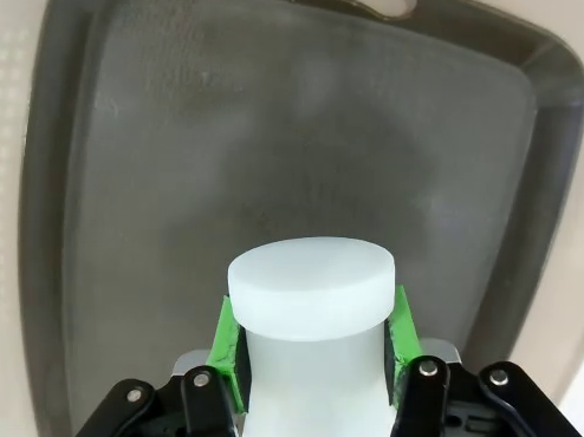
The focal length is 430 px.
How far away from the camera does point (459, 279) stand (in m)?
0.229

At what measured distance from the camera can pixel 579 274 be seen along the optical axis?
0.754 feet

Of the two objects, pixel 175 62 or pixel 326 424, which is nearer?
pixel 326 424

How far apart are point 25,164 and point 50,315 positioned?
0.316 feet

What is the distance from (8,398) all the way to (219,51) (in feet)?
1.025

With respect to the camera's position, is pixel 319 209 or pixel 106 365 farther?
pixel 106 365

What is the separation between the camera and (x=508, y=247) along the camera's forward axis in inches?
8.62

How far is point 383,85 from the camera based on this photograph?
0.672 feet

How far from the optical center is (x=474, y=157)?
0.211 meters

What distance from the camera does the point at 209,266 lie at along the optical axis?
0.233 m

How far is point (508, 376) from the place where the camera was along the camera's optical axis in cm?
9.1

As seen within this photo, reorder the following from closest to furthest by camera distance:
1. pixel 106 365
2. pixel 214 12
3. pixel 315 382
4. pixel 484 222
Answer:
pixel 315 382 → pixel 214 12 → pixel 484 222 → pixel 106 365

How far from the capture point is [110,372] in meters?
0.256

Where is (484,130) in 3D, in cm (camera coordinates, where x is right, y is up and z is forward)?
(10.1, 4.7, 20.8)

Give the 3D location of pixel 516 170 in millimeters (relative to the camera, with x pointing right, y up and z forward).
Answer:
(123, 27, 212)

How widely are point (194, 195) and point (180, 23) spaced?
0.092 meters

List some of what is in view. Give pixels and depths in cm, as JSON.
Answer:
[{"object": "tray", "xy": [169, 163], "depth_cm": 22.0}]

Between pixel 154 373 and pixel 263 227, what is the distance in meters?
0.124
